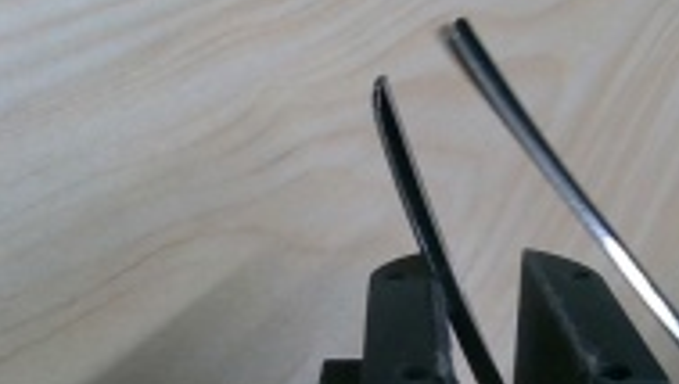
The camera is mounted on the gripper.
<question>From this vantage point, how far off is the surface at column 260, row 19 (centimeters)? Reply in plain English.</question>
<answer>The distance between the lens and the surface at column 260, row 19 is 16.5 centimeters.</answer>
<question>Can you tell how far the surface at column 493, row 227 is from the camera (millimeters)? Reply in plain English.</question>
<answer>Measured from the camera, the surface at column 493, row 227 is 173 millimeters away.</answer>
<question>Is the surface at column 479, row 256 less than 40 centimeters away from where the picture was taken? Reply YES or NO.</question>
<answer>YES</answer>
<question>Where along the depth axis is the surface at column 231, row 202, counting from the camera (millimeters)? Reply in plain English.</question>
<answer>The distance between the lens and the surface at column 231, row 202 is 140 millimeters.</answer>
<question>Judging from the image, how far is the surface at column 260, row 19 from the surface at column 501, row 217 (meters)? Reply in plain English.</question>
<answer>Going straight from the surface at column 260, row 19 to the surface at column 501, row 217 covers 0.067 meters.</answer>
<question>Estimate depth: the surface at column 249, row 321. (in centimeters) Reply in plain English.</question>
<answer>The estimated depth of the surface at column 249, row 321 from the camera is 13.0 centimeters.</answer>
